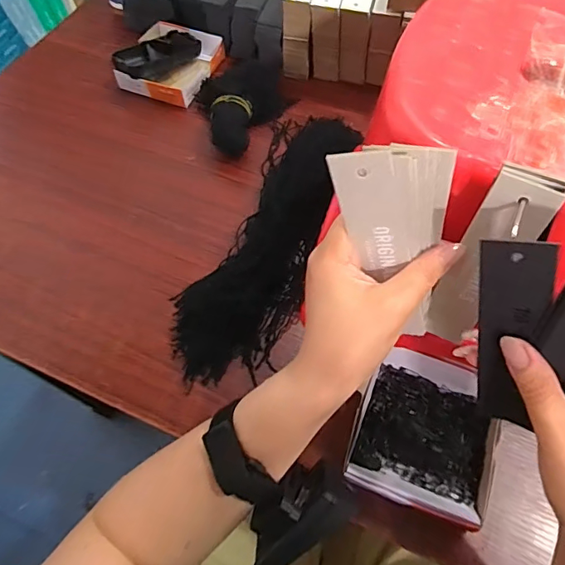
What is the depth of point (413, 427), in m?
0.355
